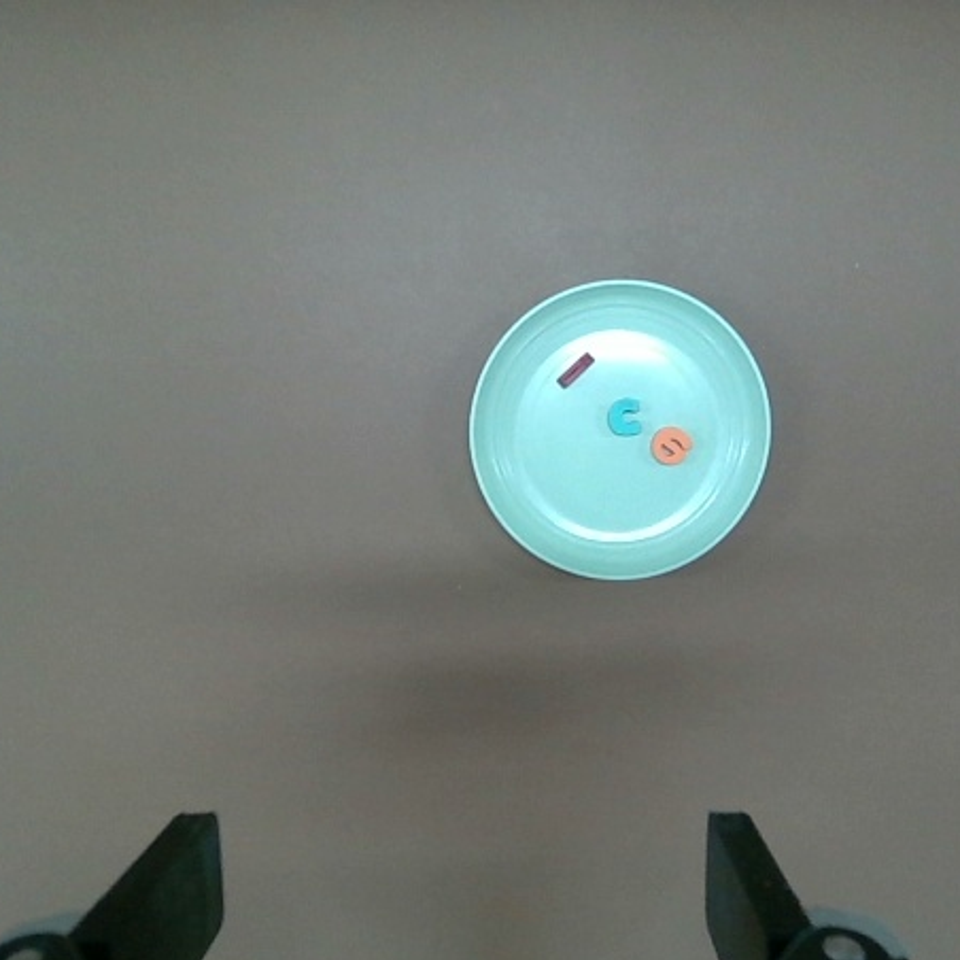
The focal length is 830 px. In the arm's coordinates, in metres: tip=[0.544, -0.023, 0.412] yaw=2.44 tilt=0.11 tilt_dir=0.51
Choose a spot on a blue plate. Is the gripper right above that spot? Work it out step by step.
Blue plate: pixel (619, 362)
Spot straight below the gripper: (525, 500)
Offset right in the picture ≈ 0.064 m
Offset up in the picture ≈ 0.090 m
Picture right, in the arm's axes = (cos(yaw), sin(yaw)) = (cos(2.44), sin(2.44)) = (-0.764, 0.645)
Picture up, in the arm's axes = (-sin(yaw), cos(yaw)) = (-0.645, -0.764)
Move = offset right × picture right + offset up × picture up = 0.064 × (-0.764, 0.645) + 0.090 × (-0.645, -0.764) = (-0.107, -0.027) m
Target = tip + move = (0.544, -0.023) + (-0.107, -0.027) = (0.437, -0.050) m
Distance to move = √((-0.107)² + (-0.027)²) = 0.110 m
Lined up (within 0.02 m)? 0.110 ≥ 0.02, so no
